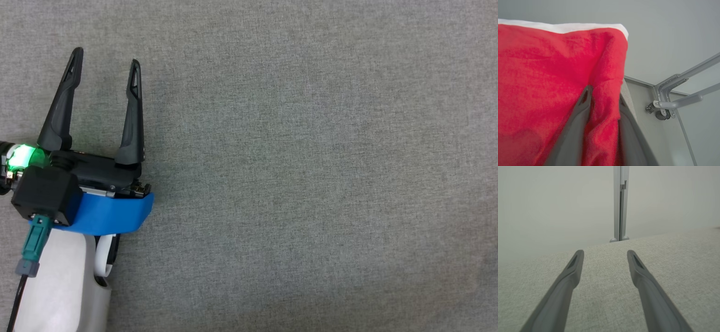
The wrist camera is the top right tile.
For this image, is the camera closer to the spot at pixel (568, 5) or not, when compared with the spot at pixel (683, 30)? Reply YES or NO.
YES
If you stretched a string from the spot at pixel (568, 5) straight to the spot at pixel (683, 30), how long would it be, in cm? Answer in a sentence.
The distance is about 44.0 cm.
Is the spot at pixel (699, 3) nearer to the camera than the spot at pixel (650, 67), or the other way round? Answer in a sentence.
The spot at pixel (699, 3) is in front.
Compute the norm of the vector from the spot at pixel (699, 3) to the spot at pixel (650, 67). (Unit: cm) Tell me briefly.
Roughly 33.1 cm.
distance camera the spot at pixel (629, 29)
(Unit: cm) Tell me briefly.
Around 44.7 cm.
